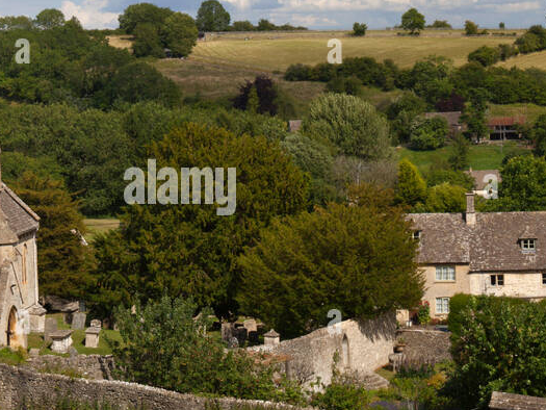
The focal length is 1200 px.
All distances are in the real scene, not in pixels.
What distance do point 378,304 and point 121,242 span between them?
1317 cm

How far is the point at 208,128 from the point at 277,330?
43.1 ft

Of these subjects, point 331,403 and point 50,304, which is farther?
point 50,304

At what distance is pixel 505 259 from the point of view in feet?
205

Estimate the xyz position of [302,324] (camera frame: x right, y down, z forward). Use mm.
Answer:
(1177, 4878, 49193)

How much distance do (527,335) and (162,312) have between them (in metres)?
11.3

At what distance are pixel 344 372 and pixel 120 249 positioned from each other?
1337 centimetres

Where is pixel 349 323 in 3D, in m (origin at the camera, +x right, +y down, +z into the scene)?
(3.12, 4.82, 49.13)

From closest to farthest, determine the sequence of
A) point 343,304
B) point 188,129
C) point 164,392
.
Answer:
point 164,392, point 343,304, point 188,129

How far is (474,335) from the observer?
36.9m

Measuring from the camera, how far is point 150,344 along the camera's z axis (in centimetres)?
3786

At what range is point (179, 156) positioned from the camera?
57.3 metres

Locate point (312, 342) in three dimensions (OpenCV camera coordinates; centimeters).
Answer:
(148, 521, 4544)

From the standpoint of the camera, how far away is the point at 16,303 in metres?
49.1

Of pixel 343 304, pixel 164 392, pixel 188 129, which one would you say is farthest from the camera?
pixel 188 129

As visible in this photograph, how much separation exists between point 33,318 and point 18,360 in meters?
13.6

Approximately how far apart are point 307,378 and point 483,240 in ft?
72.9

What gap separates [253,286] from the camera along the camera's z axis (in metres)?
49.7

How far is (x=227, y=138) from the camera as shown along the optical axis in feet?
190

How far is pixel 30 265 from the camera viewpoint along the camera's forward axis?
58.4 m

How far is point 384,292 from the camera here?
1941 inches

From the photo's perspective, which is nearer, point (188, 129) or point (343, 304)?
point (343, 304)

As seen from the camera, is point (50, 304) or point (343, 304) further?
point (50, 304)
